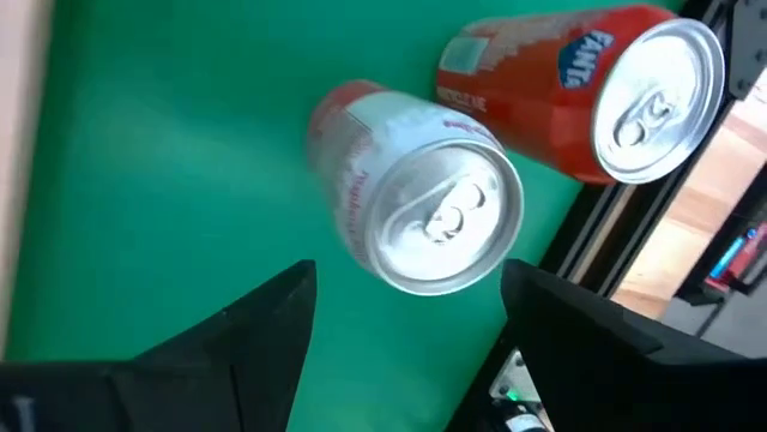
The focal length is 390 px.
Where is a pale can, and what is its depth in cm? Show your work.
Position in the image: (418, 205)
Edges: (380, 276), (438, 105)
Size in pixels = √((438 − 380)² + (276 − 105)²) = 181 px
Actual size ≈ 6.0 cm
Depth = focal length × actual size / size in pixels = 390 × 6.0 / 181 = 12.9 cm
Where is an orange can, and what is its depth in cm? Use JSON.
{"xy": [599, 97], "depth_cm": 12.7}
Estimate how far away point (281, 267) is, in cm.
25.0
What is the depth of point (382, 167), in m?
0.117
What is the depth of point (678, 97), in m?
0.137
